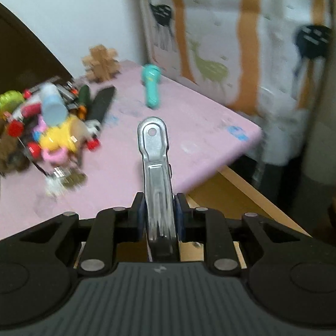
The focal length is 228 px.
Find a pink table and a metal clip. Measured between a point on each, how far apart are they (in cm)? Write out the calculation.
Pink table: pixel (131, 160), depth ≈ 27.2 cm
Metal clip: pixel (157, 172), depth ≈ 14.4 cm
Gap in the image plane ≈ 3.2 cm
Depth gap = 27.2 − 14.4 = 12.8 cm
Total distance = √(gap in the image plane² + depth gap²) = √(3.2² + 12.8²) = 13.2 cm
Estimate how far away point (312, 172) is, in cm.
33.6
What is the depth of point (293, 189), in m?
0.389
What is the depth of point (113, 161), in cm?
27.4
